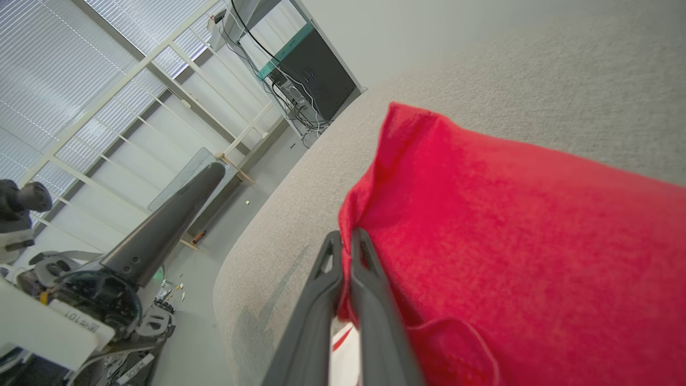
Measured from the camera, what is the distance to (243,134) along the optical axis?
2.449 m

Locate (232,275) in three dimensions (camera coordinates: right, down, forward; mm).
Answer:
(-157, 88, 379)

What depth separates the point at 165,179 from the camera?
7.573 feet

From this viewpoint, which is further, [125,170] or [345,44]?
[125,170]

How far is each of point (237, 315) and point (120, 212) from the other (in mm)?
2550

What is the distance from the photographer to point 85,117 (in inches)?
72.85

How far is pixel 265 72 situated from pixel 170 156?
137.7 cm

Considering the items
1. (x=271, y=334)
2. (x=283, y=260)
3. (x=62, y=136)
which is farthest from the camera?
(x=62, y=136)

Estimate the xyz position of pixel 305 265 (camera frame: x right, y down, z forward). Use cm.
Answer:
(-3.5, 5.0, 25.6)

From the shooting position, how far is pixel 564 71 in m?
0.187

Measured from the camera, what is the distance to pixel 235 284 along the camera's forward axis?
1.161ft

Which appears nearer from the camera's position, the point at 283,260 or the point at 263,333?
the point at 263,333

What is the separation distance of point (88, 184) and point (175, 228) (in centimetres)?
263.1

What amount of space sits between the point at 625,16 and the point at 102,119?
8.989 ft

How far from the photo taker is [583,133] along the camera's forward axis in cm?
14.4

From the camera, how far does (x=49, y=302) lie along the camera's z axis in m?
0.108

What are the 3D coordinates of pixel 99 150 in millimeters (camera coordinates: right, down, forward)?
(-1853, -488, 1964)

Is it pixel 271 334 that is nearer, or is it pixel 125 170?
pixel 271 334

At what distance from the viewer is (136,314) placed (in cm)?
12.7

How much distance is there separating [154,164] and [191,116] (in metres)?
0.525

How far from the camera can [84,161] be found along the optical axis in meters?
1.925

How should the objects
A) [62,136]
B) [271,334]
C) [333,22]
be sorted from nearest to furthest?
1. [271,334]
2. [333,22]
3. [62,136]

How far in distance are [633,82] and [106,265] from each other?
0.301m
